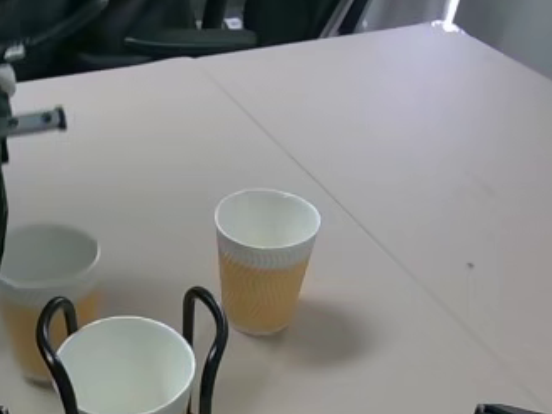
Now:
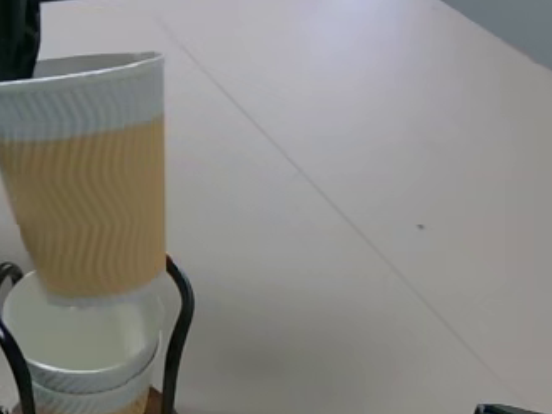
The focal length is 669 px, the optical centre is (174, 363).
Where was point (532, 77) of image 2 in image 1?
out of view
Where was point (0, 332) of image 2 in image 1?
[50, 359]
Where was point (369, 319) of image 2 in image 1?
[415, 355]
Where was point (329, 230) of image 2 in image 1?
[377, 271]
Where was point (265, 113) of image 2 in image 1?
[317, 162]
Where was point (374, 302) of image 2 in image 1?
[421, 339]
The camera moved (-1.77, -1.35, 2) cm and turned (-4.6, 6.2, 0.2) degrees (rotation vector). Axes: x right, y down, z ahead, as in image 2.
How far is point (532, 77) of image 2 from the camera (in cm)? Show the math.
In image 1: out of view, so can't triangulate
Estimated depth ≈ 76.1 cm
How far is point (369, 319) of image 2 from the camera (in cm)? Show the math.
In image 1: (415, 355)
Lens distortion: small
Without the rotation = (415, 355) rotated by (4.6, -6.2, -0.2) degrees = (337, 301)
Parallax in x = 337 - 369 = -32 px
Pixels from centre = 337 - 174 = 163 px
Depth = (focal length × move right - pixels from centre × move ahead) / parallax = (669 × (-1.77) - 163 × 2) / (-32) = (-1184.13 - 326) / (-32) = -1510.13 / (-32) = 47.2 cm
